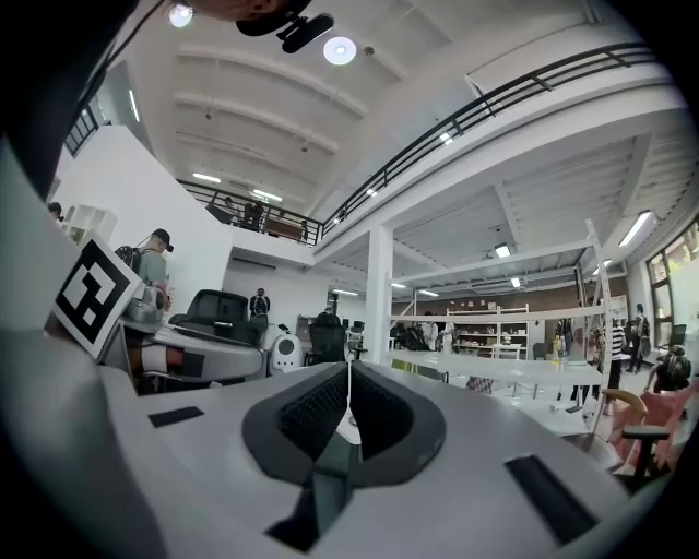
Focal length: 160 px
Prompt: the depth at the spot at pixel (x=253, y=250)?
Response: About 3.41 m

Prompt: distance from camera to the spot at pixel (x=412, y=164)?
Response: About 2.13 m

Prompt: Distance of the spot at pixel (x=412, y=181) from camera < 4 m? Write 1 for yes and 0 for no.
Response: 1

Prompt: Could you estimate how far the spot at pixel (x=402, y=155) is from the camera?
Response: About 2.22 m

Prompt: How far from the camera would you say the spot at pixel (x=407, y=194) is?
Response: About 1.77 m

Prompt: Give me the depth of the spot at pixel (x=446, y=235).
Response: About 2.60 m

Prompt: What's the distance to the spot at pixel (x=466, y=164) from the camera position?
Response: About 1.16 m

Prompt: In three-dimensional space, how far apart are the spot at pixel (x=407, y=194) and the spot at pixel (x=446, y=235)?
Response: About 1.31 m

